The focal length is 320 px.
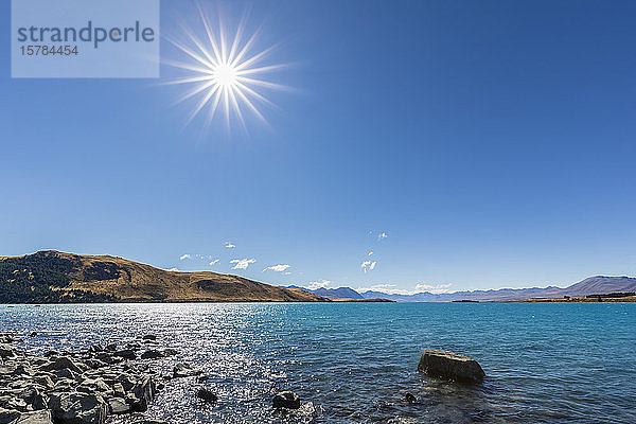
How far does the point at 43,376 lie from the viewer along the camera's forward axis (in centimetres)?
2281

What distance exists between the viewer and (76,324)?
7000 cm

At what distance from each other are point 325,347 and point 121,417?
91.1ft

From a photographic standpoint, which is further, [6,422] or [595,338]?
[595,338]

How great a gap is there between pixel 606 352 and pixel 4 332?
9199 cm

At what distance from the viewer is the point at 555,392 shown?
885 inches

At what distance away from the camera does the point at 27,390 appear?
1930cm

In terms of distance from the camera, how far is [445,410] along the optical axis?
19.2m

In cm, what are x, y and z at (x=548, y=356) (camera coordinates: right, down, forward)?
(2535, 1591, 3488)

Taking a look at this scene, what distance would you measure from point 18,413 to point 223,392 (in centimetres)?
1114

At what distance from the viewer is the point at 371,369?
1152 inches

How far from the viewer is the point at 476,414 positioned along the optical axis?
18.6 metres

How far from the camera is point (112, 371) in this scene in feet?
87.4

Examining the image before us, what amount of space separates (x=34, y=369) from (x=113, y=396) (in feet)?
39.9

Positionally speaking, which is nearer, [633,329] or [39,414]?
[39,414]

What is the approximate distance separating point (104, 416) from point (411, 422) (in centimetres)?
1679

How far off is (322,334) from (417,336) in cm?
1607

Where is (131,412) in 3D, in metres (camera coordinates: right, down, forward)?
(-10.87, 11.73, 18.53)

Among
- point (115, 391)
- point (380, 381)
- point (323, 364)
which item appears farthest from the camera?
point (323, 364)

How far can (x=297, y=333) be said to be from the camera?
58688 millimetres

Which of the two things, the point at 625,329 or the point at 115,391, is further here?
the point at 625,329

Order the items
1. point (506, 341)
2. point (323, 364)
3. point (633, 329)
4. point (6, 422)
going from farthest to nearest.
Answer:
point (633, 329)
point (506, 341)
point (323, 364)
point (6, 422)

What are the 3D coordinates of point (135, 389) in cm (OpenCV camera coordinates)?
(-1165, 1131, 2020)
